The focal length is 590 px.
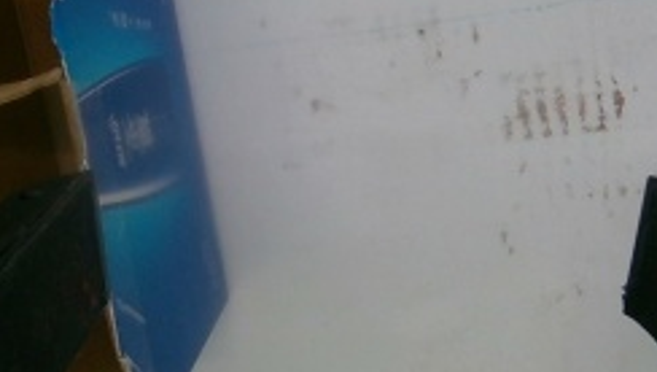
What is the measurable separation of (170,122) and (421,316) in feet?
0.664

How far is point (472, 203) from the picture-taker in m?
0.367

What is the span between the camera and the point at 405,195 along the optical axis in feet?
1.205

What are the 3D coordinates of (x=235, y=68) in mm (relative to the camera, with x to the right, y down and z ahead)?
(-57, -72, 352)

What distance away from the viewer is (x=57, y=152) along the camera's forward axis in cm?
36.3

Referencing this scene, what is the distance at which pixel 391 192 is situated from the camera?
0.367m

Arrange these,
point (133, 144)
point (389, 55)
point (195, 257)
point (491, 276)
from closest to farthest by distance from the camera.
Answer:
point (133, 144), point (195, 257), point (389, 55), point (491, 276)

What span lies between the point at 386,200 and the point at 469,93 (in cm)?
8.3

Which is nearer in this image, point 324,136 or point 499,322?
point 324,136

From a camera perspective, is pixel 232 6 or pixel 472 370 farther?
pixel 472 370

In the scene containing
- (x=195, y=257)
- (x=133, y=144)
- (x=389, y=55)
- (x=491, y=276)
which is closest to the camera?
(x=133, y=144)

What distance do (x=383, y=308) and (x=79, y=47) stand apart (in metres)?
0.256

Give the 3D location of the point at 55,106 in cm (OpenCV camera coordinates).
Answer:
(-17.1, -5.0, 35.6)

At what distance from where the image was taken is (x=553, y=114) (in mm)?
354

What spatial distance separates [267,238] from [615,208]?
0.709ft

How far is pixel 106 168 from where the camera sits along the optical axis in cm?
21.6

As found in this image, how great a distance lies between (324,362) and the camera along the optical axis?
1.298 ft

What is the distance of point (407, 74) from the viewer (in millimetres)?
350

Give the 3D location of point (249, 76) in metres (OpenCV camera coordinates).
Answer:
(-0.049, -0.067, 0.352)

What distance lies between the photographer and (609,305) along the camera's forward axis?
0.381 m

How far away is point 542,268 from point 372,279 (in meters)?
0.107

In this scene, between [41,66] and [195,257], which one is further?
[41,66]

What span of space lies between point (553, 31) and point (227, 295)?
0.259 m
